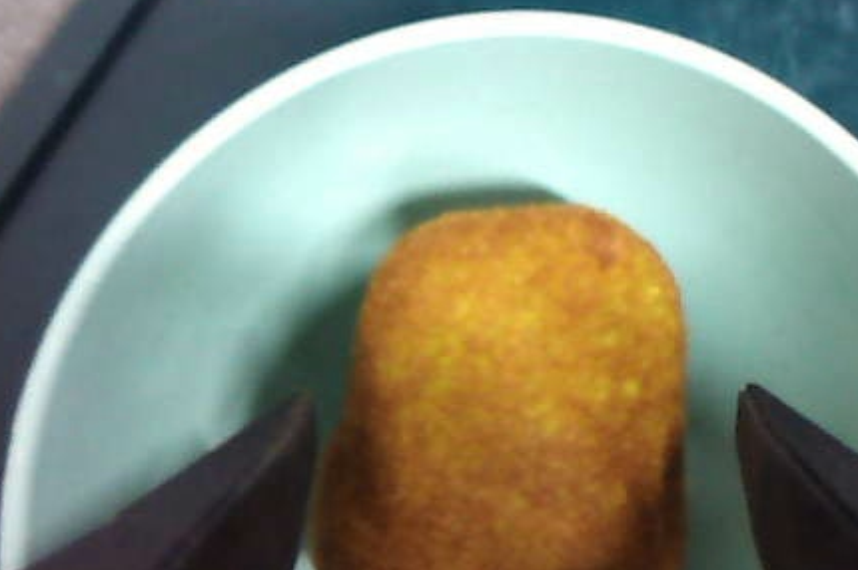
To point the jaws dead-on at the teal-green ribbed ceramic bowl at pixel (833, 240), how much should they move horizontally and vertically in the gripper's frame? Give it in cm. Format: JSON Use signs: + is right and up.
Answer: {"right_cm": 4.2, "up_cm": 2.1}
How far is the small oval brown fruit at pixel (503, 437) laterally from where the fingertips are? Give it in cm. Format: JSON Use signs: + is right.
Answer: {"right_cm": -0.4}
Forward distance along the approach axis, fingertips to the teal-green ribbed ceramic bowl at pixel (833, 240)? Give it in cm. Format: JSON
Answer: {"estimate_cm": 1.2}
